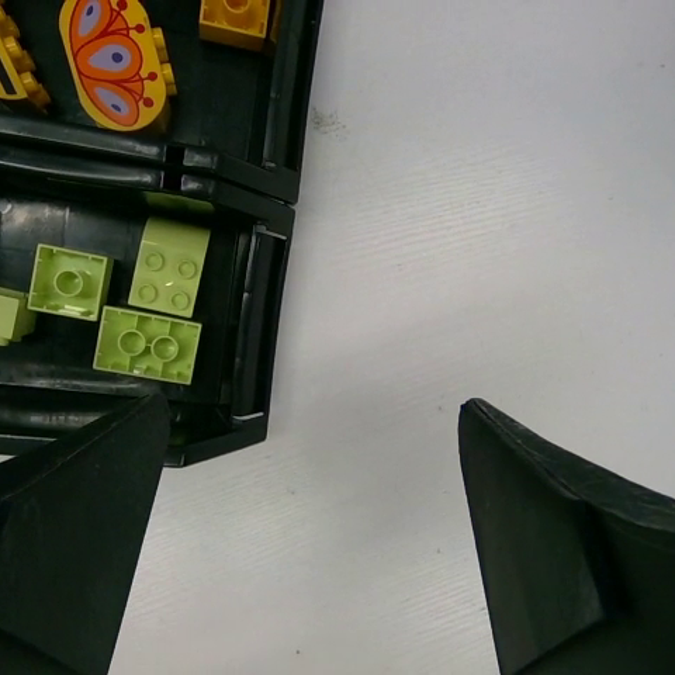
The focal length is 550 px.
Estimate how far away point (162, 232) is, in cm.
26.9
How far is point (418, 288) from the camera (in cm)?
31.9
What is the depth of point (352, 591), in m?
0.333
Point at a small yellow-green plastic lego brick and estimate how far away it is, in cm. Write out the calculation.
Location: (139, 343)
Edges: (99, 337), (196, 354)
Size in the image = √((196 - 99)² + (354 - 337)²) = 98 px
True size ≈ 4.6 cm
Distance = focal length × true size / size in the image = 550 × 4.6 / 98 = 25.8 cm
